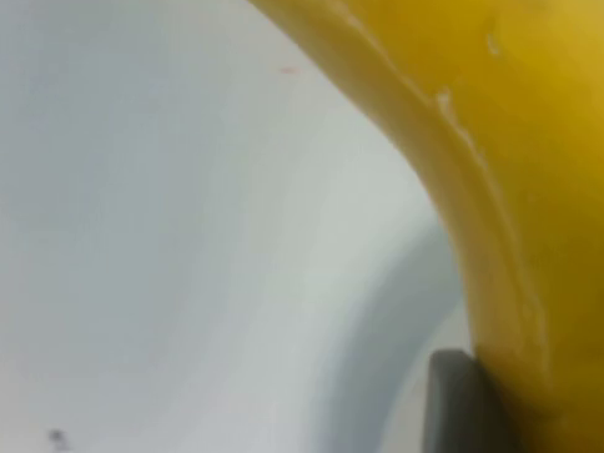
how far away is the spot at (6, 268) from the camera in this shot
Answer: 242 millimetres.
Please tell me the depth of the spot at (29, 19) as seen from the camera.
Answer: 252 millimetres.
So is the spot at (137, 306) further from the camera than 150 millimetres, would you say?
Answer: Yep.
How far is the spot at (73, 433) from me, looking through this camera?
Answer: 238 millimetres.
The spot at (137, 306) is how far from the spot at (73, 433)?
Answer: 45 millimetres.
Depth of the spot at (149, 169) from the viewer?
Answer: 248 millimetres.
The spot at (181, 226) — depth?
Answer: 245 millimetres.
